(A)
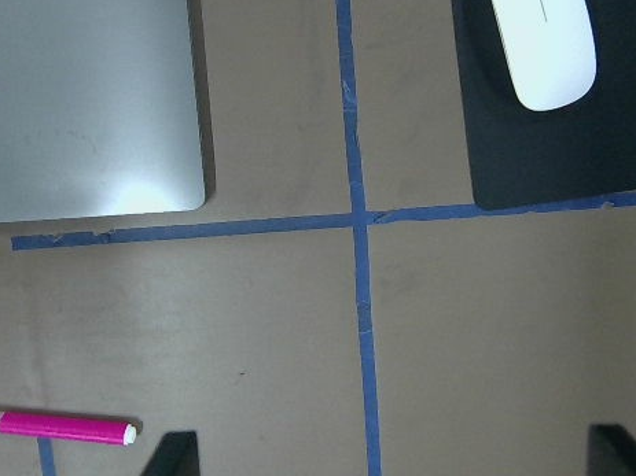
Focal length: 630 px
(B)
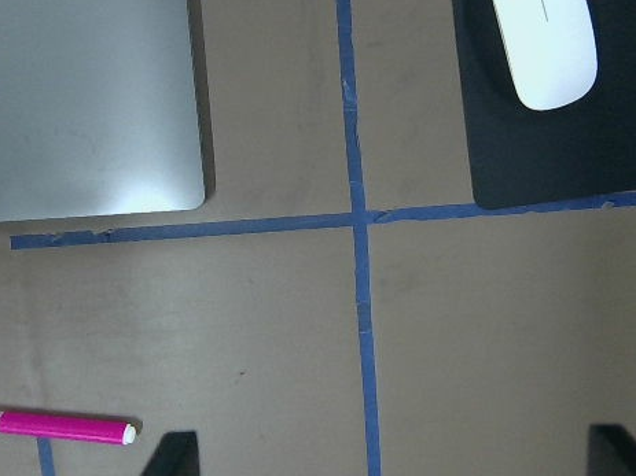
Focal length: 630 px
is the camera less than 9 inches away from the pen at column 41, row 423 Nope
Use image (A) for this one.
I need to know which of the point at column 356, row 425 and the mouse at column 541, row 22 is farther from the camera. The point at column 356, row 425
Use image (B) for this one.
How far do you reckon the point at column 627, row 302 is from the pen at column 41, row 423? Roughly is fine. 17 inches
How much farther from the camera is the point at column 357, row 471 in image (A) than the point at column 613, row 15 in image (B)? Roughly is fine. 3 inches
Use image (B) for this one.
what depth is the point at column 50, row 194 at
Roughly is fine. 18 inches
